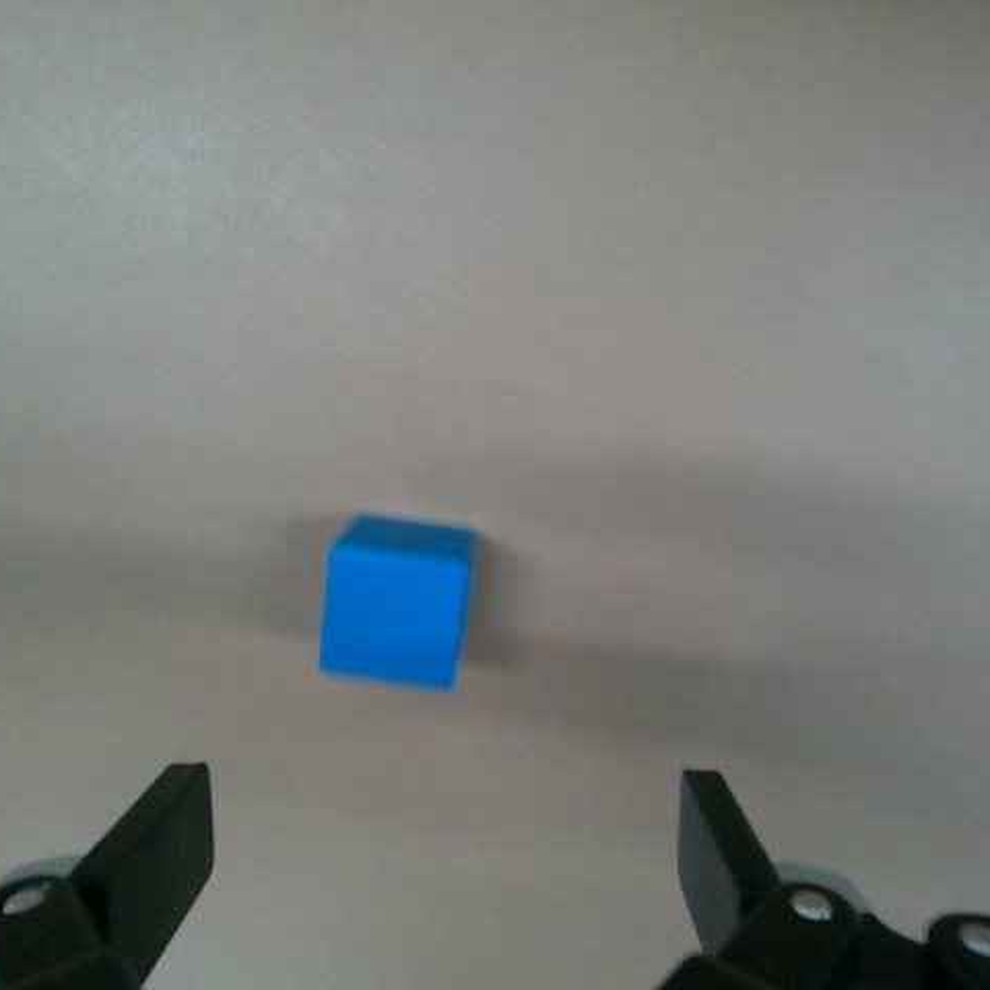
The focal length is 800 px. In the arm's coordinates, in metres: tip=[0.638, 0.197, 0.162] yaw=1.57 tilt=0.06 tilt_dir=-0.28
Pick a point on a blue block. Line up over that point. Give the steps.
Blue block: at (399, 576)
Going straight down, the gripper lands at: (482, 572)
Offset right in the image ≈ -0.028 m
Offset up in the image ≈ 0.011 m
Image right, in the arm's axes = (cos(yaw), sin(yaw)) = (cos(1.57), sin(1.57)) = (0.001, 1.000)
Image up, in the arm's axes = (-sin(yaw), cos(yaw)) = (-1.000, 0.001)
Move = offset right * image right + offset up * image up = -0.028 * (0.001, 1.000) + 0.011 * (-1.000, 0.001) = (-0.011, -0.028) m
Goal = tip + move = (0.638, 0.197) + (-0.011, -0.028) = (0.627, 0.169) m
Distance to move = sqrt((-0.011)^2 + (-0.028)^2) = 0.030 m
Already lined up (within 0.02 m)? 0.030 >= 0.02, so no
